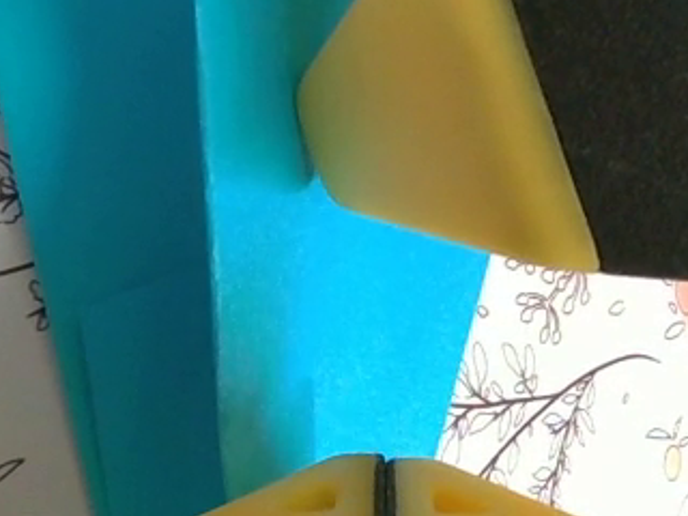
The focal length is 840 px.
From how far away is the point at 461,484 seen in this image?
84 millimetres

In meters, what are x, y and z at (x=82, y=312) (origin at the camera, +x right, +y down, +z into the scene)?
(-0.031, 0.006, 0.101)

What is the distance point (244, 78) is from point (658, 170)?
0.050m

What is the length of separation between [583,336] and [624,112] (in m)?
0.116

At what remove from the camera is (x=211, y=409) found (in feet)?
0.350

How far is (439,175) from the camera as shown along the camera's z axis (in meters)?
0.081

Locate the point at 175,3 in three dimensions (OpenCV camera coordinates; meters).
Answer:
(-0.022, -0.034, 0.109)

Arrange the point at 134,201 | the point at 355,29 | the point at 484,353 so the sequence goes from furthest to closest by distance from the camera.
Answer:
1. the point at 484,353
2. the point at 134,201
3. the point at 355,29

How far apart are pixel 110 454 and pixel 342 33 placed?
0.056m

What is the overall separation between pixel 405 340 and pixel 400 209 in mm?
43

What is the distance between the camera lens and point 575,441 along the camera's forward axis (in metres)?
0.171

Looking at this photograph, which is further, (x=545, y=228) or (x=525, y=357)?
(x=525, y=357)

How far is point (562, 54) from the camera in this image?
0.067m

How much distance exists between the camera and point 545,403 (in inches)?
6.48

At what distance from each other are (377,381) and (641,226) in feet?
0.204

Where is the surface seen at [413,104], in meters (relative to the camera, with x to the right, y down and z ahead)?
(0.007, -0.015, 0.081)

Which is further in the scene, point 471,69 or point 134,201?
point 134,201

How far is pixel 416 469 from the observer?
0.285 ft

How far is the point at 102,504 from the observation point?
0.333ft

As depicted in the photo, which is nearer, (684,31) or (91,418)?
(684,31)

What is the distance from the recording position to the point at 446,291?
137 millimetres

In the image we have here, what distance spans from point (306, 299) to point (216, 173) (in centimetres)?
2.3

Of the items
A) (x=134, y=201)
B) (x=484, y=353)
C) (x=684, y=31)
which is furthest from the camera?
(x=484, y=353)
